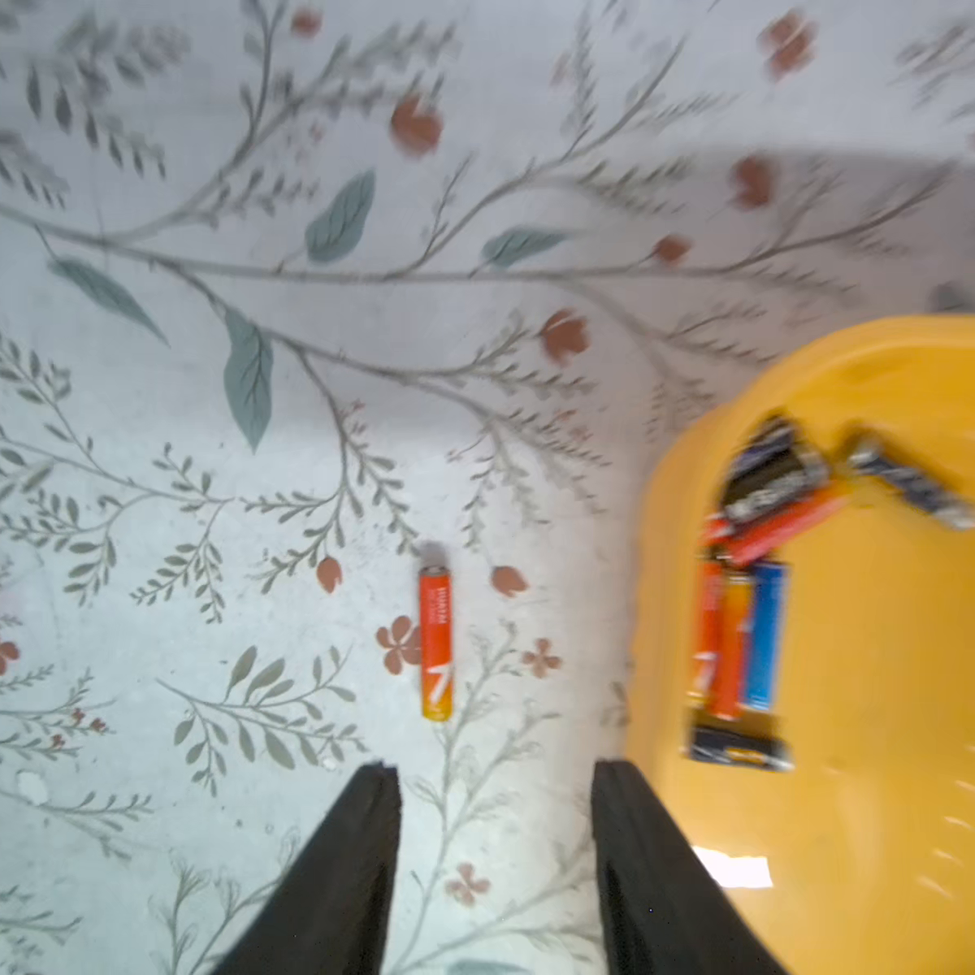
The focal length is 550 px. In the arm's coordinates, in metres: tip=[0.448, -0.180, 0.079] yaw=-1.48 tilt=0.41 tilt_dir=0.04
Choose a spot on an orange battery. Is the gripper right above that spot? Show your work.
Orange battery: at (435, 645)
Going straight down, the gripper lands at: (508, 636)
Offset right in the image ≈ -0.023 m
Offset up in the image ≈ 0.000 m
Image right, in the arm's axes = (cos(yaw), sin(yaw)) = (cos(-1.48), sin(-1.48)) = (0.091, -0.996)
Image up, in the arm's axes = (-sin(yaw), cos(yaw)) = (0.996, 0.091)
Move = offset right × image right + offset up × image up = -0.023 × (0.091, -0.996) + 0.000 × (0.996, 0.091) = (-0.002, 0.023) m
Goal = tip + move = (0.448, -0.180) + (-0.002, 0.023) = (0.446, -0.157) m
Length of the move = √((-0.002)² + 0.023²) = 0.023 m
Lined up (within 0.02 m)? 0.023 ≥ 0.02, so no
